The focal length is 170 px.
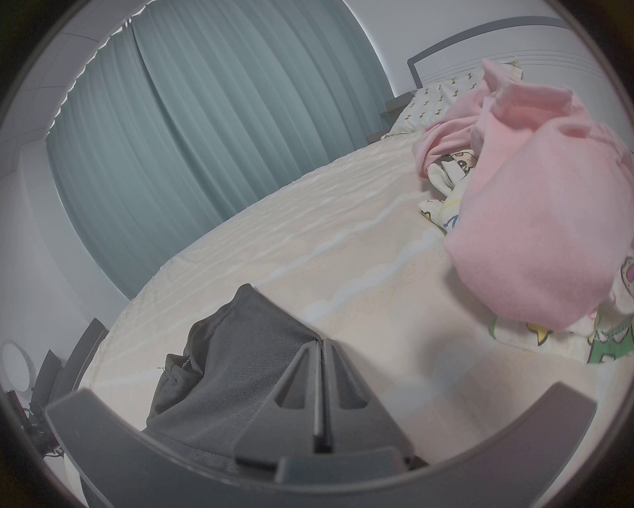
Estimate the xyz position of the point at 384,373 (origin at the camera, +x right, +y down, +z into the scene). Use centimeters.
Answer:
(3.3, 5.7, 6.9)

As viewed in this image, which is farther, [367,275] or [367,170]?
[367,170]

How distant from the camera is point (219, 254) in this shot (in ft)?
1.216

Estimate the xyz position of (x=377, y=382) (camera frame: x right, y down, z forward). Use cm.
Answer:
(2.9, 6.1, 6.7)

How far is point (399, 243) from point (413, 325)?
74 millimetres

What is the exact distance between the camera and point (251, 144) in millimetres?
1005

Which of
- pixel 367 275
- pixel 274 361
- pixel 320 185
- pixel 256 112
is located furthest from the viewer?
pixel 256 112

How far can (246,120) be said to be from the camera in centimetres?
91.8

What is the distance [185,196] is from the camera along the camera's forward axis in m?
1.048

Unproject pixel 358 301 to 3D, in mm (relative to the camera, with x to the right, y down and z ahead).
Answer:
(28, 32, 111)

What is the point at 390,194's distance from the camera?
21.8 centimetres

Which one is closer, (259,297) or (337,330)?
(337,330)

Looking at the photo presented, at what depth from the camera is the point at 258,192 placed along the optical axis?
1.170m

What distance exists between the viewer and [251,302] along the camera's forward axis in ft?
0.492

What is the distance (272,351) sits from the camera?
0.334 feet

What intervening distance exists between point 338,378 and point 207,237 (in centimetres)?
86.7

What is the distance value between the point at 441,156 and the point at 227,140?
1.289 m

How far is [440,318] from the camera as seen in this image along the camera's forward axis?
75mm

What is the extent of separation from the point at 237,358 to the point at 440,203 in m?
0.217

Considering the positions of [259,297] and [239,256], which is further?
[239,256]

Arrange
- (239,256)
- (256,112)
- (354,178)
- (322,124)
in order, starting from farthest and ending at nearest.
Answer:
(322,124) → (256,112) → (354,178) → (239,256)

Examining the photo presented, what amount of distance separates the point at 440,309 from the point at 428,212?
0.326ft

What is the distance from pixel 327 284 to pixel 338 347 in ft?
0.203
